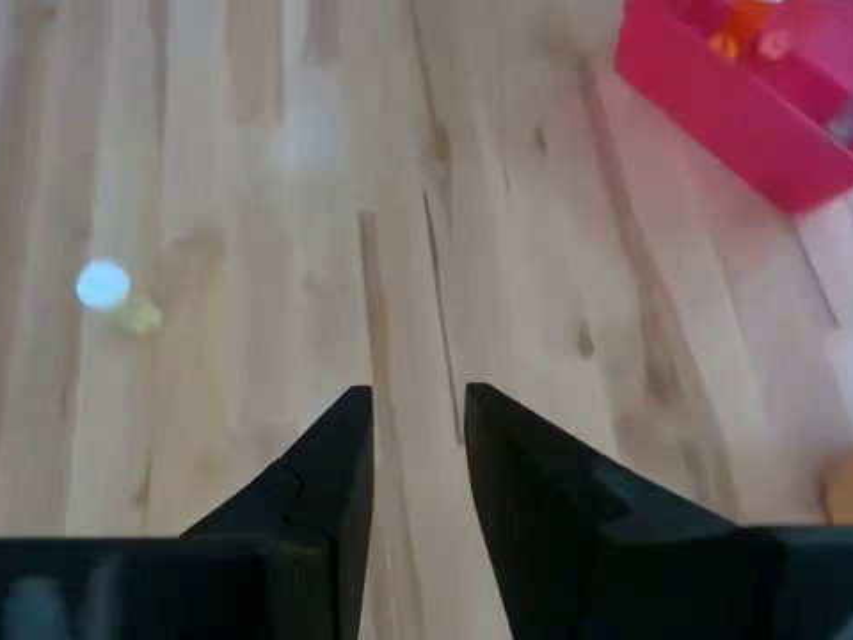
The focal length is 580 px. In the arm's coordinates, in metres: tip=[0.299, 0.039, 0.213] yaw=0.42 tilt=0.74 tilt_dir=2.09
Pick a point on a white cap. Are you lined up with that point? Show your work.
White cap: pixel (103, 278)
Where the gripper would land if it went straight down: (432, 504)
Error right in the image ≈ -0.168 m
Error up in the image ≈ 0.108 m
Image right, in the arm's axes = (cos(yaw), sin(yaw)) = (cos(0.42), sin(0.42)) = (0.913, 0.408)
Image up, in the arm's axes = (-sin(yaw), cos(yaw)) = (-0.408, 0.913)
Move = error right × image right + error up × image up = -0.168 × (0.913, 0.408) + 0.108 × (-0.408, 0.913) = (-0.197, 0.030) m
Goal = tip + move = (0.299, 0.039) + (-0.197, 0.030) = (0.102, 0.069) m
Length of the move = √((-0.197)² + 0.030²) = 0.199 m
Lined up (within 0.02 m)? 0.199 ≥ 0.02, so no
